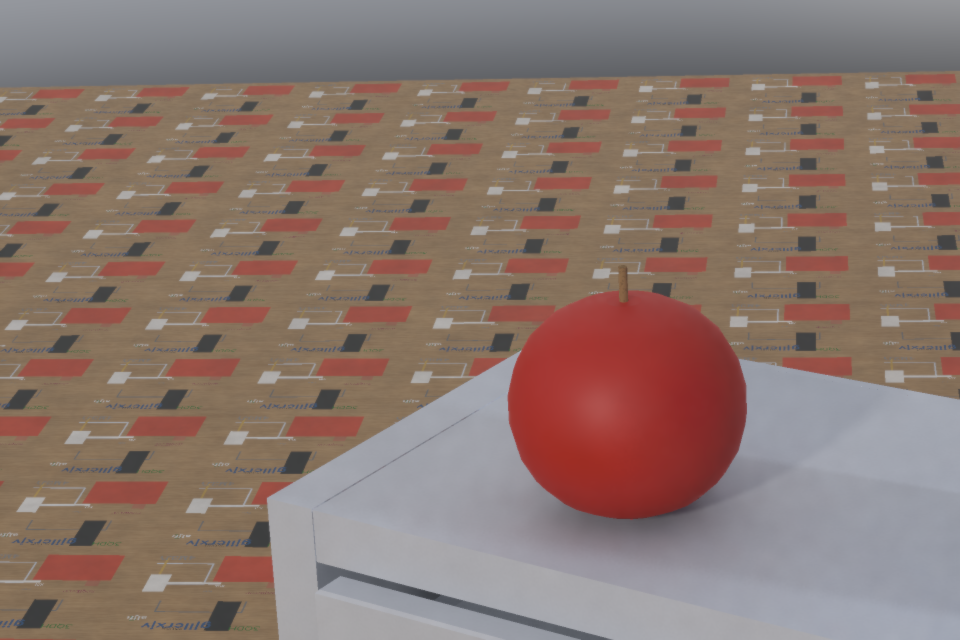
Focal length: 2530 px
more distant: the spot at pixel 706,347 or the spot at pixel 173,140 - The spot at pixel 173,140.
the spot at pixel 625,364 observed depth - 686 mm.
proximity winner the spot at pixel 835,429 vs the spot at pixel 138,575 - The spot at pixel 835,429.
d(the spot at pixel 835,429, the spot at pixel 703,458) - 92 mm.
